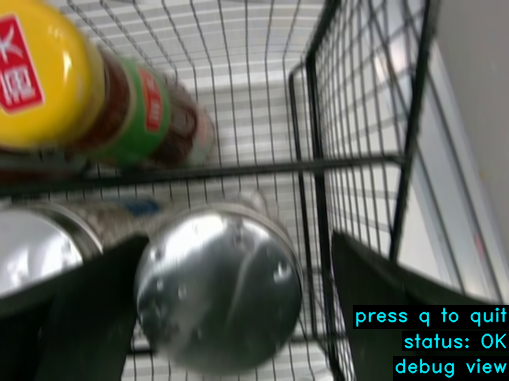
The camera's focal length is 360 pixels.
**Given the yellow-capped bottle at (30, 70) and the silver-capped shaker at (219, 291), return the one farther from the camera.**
the silver-capped shaker

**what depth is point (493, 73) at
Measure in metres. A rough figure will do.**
0.29 m

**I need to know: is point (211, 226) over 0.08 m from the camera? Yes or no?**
yes

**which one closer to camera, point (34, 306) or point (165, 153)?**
point (34, 306)

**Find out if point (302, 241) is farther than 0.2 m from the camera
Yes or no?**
yes

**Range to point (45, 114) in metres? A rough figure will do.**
0.08 m

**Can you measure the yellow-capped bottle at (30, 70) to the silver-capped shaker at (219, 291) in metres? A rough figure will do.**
0.08 m

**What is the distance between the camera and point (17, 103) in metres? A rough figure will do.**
0.08 m

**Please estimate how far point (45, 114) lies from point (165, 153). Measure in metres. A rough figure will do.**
0.07 m

